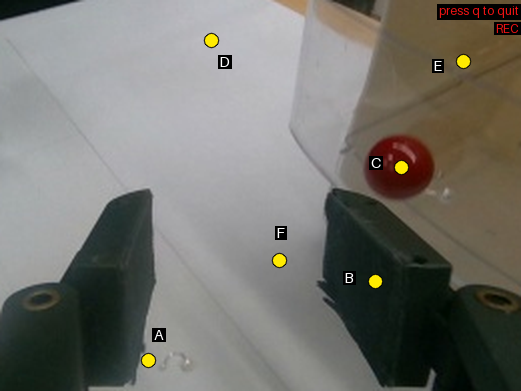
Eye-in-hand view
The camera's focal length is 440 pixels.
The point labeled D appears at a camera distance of 17.8 inches.
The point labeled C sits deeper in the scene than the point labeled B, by 1.3 inches.
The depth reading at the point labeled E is 9.5 inches.
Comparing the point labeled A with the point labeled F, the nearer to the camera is the point labeled A.
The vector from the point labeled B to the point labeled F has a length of 7.3 inches.
